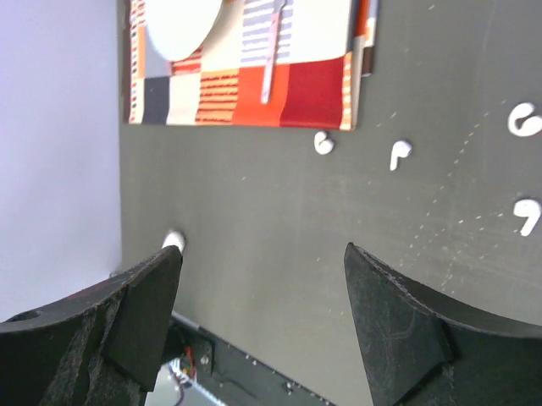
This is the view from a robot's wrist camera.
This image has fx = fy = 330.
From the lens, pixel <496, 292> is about 31 cm away.
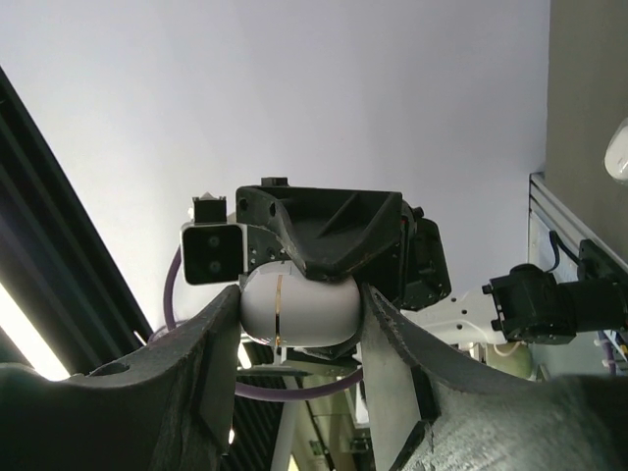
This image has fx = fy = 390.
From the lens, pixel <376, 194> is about 20 cm away.
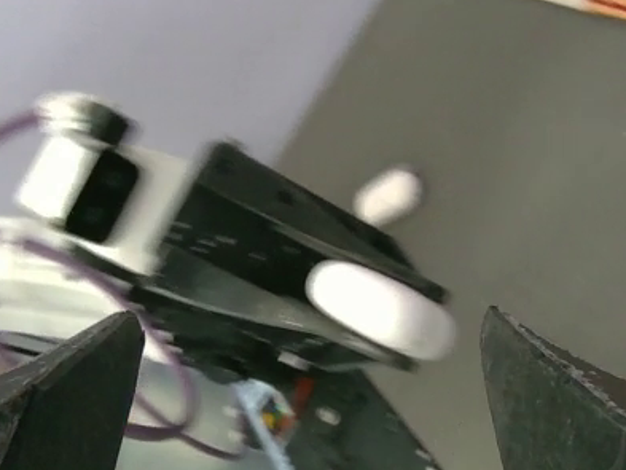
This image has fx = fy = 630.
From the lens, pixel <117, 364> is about 13 cm away.
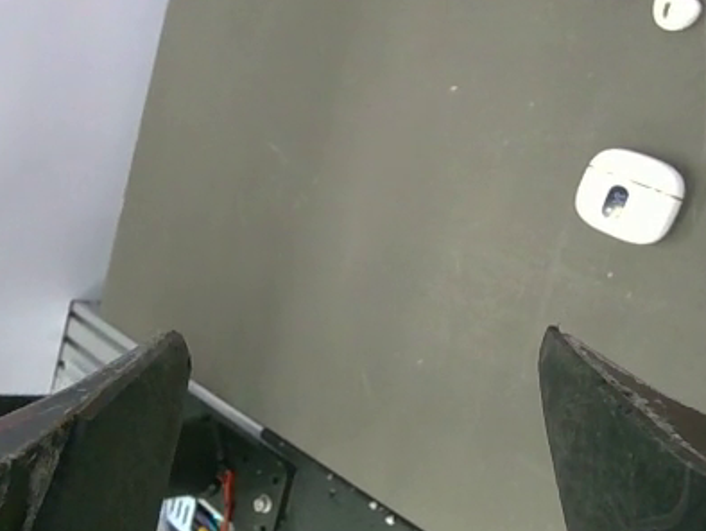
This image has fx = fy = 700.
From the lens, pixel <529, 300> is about 42 cm away.
